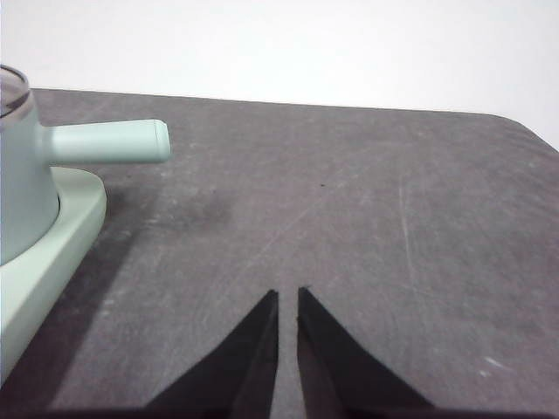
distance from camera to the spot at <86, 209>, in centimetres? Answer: I'd say 30.1 cm.
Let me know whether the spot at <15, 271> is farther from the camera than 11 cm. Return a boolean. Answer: True
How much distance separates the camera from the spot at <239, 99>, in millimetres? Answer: It's about 699 mm away.
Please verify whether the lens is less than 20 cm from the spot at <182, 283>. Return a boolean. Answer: False
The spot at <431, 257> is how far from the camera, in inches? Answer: Somewhere near 14.4 in.
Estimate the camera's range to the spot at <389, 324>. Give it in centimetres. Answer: The depth is 29.7 cm.
